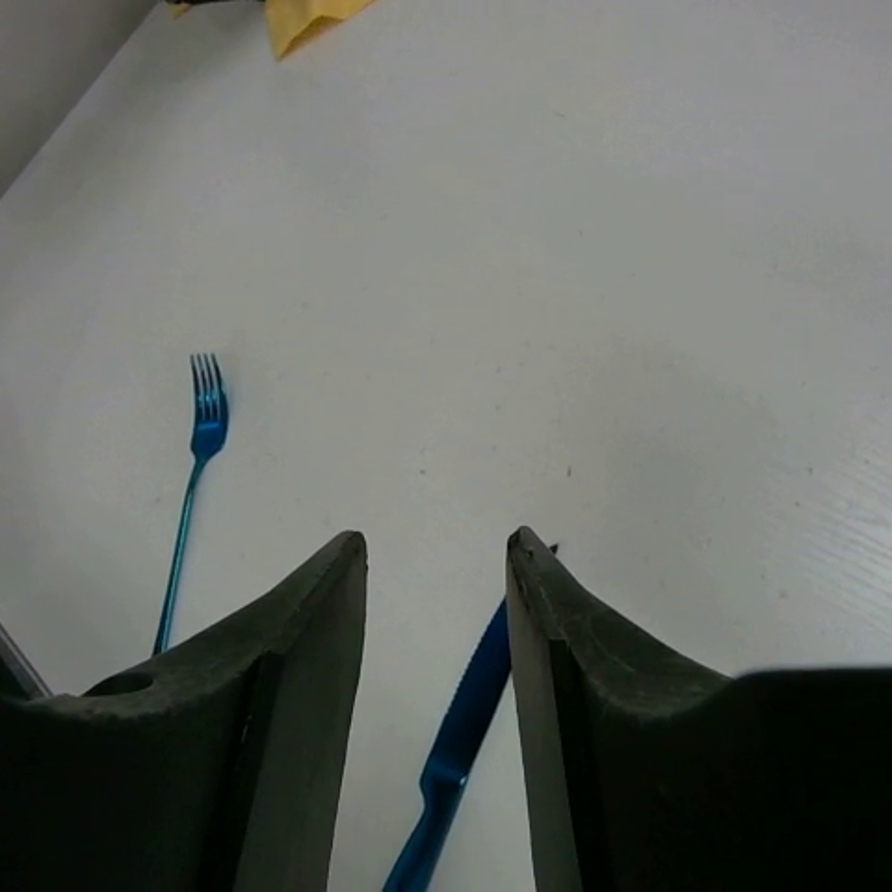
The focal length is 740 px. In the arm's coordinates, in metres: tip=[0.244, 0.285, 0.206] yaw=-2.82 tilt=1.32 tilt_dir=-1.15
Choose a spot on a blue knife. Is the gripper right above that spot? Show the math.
Blue knife: pixel (454, 744)
Spot straight below the gripper: (599, 667)
Gap right in the picture ≈ -0.064 m
Gap up in the picture ≈ -0.027 m
Picture right, in the arm's axes = (cos(yaw), sin(yaw)) = (cos(-2.82), sin(-2.82)) = (-0.949, -0.316)
Picture up, in the arm's axes = (-sin(yaw), cos(yaw)) = (0.316, -0.949)
Move = gap right × picture right + gap up × picture up = -0.064 × (-0.949, -0.316) + (-0.027) × (0.316, -0.949) = (0.052, 0.046) m
Goal = tip + move = (0.244, 0.285) + (0.052, 0.046) = (0.296, 0.331) m
Length of the move = √(0.052² + 0.046²) = 0.069 m
Lined up (within 0.02 m)? 0.069 ≥ 0.02, so no
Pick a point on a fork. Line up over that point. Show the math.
Fork: pixel (194, 480)
Spot straight below the gripper: (599, 667)
Gap right in the picture ≈ -0.214 m
Gap up in the picture ≈ 0.111 m
Picture right, in the arm's axes = (cos(yaw), sin(yaw)) = (cos(-2.82), sin(-2.82)) = (-0.949, -0.316)
Picture up, in the arm's axes = (-sin(yaw), cos(yaw)) = (0.316, -0.949)
Move = gap right × picture right + gap up × picture up = -0.214 × (-0.949, -0.316) + 0.111 × (0.316, -0.949) = (0.238, -0.038) m
Goal = tip + move = (0.244, 0.285) + (0.238, -0.038) = (0.482, 0.247) m
Length of the move = √(0.238² + (-0.038)²) = 0.241 m
Already lined up (within 0.02 m)? 0.241 ≥ 0.02, so no
